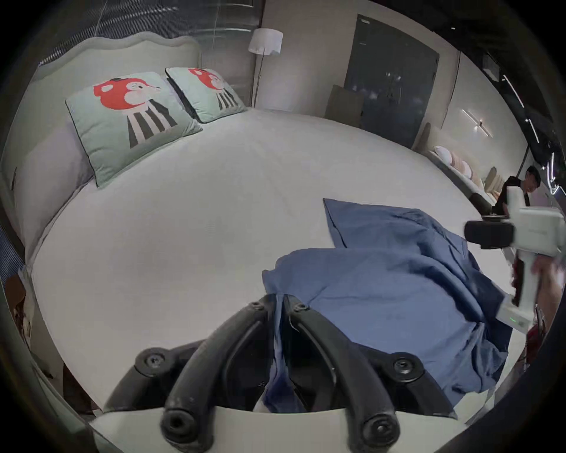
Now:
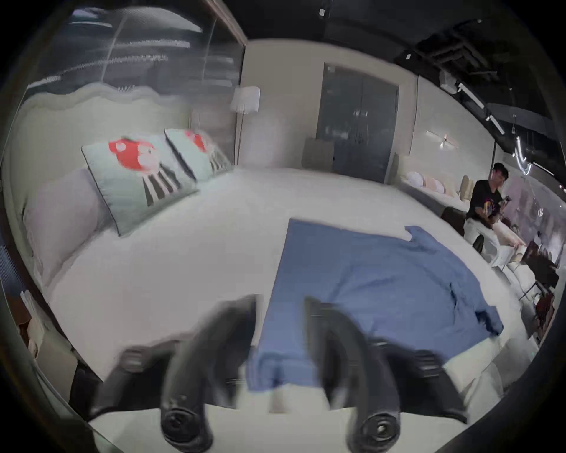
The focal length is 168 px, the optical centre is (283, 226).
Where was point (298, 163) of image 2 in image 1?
[322, 111]
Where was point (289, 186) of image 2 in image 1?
[310, 130]
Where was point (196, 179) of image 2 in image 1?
[198, 118]
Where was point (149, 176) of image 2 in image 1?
[136, 114]
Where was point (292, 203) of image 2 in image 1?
[312, 147]
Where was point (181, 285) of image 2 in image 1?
[142, 252]
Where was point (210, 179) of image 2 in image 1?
[216, 119]
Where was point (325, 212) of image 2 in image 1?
[354, 163]
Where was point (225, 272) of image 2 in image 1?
[203, 233]
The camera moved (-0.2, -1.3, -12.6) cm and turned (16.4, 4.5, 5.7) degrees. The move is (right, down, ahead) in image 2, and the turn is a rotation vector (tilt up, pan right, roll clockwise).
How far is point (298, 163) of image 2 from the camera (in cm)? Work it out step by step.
Match in image 1: (322, 111)
Lens distortion: too large to triangulate
Depth by eye ≈ 272.4 cm
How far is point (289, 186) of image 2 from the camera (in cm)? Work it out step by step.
Match in image 1: (310, 130)
Lens distortion: too large to triangulate
Depth by eye ≈ 86.0 cm
